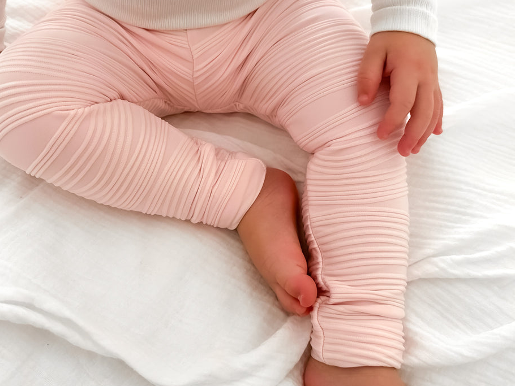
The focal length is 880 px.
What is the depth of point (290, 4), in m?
0.719
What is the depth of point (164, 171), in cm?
66.2
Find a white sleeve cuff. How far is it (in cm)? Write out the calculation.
Location: (406, 21)
Edge pixels: (370, 17), (437, 25)
Size in the image = sqrt((437 - 370)^2 + (25 - 17)^2) = 67 px
True size ≈ 5.2 cm
Depth = focal length * true size / size in the image = 880 * 5.2 / 67 = 68.3 cm
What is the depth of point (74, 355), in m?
0.624
